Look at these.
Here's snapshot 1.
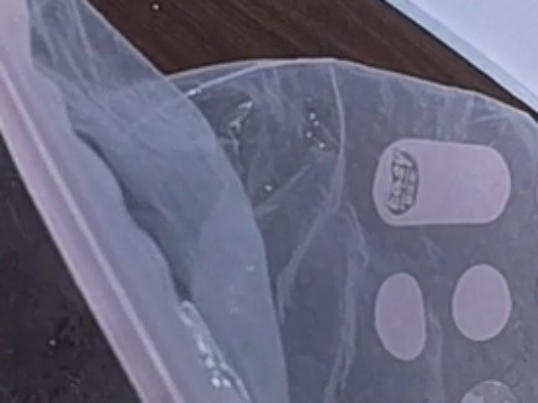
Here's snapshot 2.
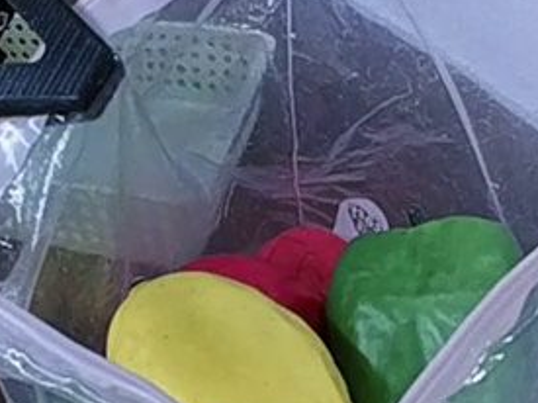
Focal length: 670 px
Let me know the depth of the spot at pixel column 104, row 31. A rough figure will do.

0.15 m.

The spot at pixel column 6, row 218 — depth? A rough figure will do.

0.14 m.

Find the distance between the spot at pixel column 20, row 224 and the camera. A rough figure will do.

0.14 m.

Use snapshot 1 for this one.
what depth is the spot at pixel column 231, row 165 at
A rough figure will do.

0.37 m.

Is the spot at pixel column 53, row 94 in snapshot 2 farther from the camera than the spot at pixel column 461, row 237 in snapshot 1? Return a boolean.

False

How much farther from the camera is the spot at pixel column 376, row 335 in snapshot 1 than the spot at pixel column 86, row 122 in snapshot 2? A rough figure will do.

0.19 m.

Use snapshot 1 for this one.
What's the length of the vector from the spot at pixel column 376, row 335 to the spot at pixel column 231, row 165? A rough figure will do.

0.12 m.

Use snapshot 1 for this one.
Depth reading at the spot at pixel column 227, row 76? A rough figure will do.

0.40 m.

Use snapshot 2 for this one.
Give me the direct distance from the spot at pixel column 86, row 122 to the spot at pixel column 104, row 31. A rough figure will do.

0.02 m.

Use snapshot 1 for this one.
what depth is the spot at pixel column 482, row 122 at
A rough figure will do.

0.43 m.

